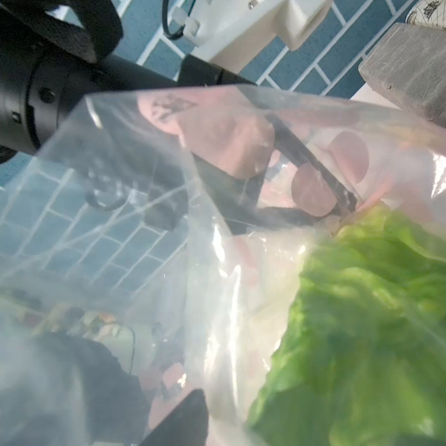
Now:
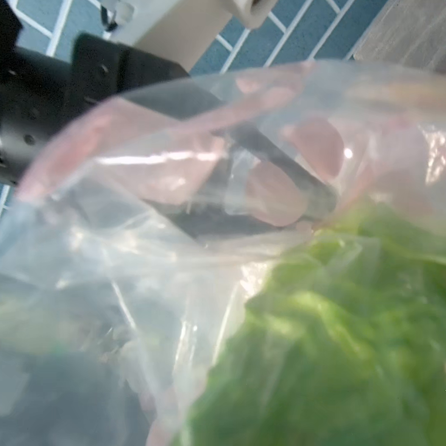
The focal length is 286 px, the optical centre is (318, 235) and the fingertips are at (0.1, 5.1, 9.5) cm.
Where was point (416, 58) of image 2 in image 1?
[421, 84]
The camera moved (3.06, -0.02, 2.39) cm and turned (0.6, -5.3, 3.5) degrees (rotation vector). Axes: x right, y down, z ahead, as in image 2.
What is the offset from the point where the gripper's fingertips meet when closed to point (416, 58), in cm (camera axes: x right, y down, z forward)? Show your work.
In image 1: (421, 84)
Lens distortion: small
Without the rotation = (421, 84) rotated by (-0.6, 5.3, -3.5) degrees = (441, 75)
Parallax in x = 441 − 416 = 25 px
Pixels from centre = 441 − 318 = 123 px
Depth = (focal length × move right − pixels from centre × move ahead) / parallax = (286 × 3.06 − 123 × 2.39) / 25 = (875.16 − 293.97) / 25 = 581.19 / 25 = 23.2 cm
Right of the camera ≈ 8.0 cm
Down from the camera ≈ -13.4 cm
Offset = (right, down, depth) − fingertips = (8.0, -13.4, 23.2) − (0.1, 5.1, 9.5) = (7.9, -18.5, 13.7) cm
Is that point where the fingertips would close? no
